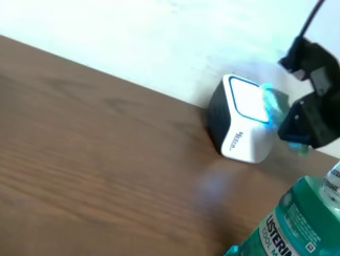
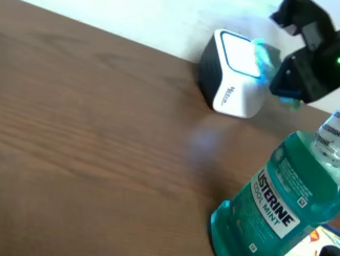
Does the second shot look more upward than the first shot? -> No.
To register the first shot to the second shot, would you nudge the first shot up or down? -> Up.
